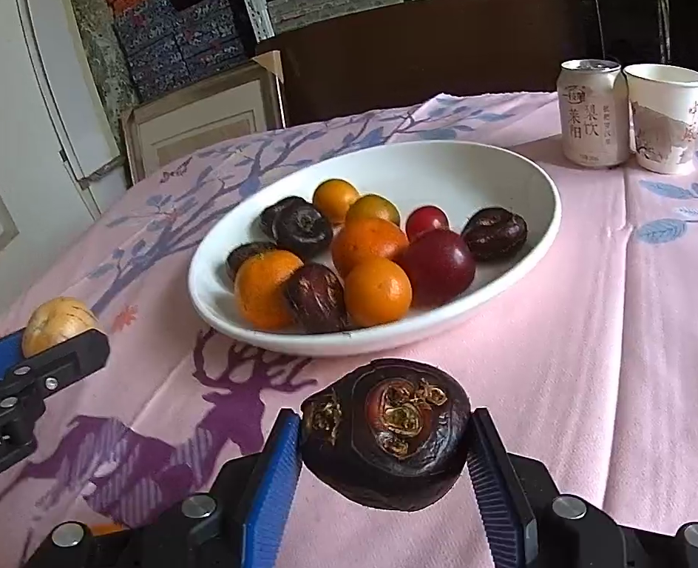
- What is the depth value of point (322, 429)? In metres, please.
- Approximately 0.112 m.
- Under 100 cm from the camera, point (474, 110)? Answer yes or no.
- yes
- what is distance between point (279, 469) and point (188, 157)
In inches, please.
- They're about 28.9 in apart.
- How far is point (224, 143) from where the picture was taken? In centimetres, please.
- Close to 71.8 cm.
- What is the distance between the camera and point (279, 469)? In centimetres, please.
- I'd estimate 9.5 cm.
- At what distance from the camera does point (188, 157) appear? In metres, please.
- Approximately 0.730 m.
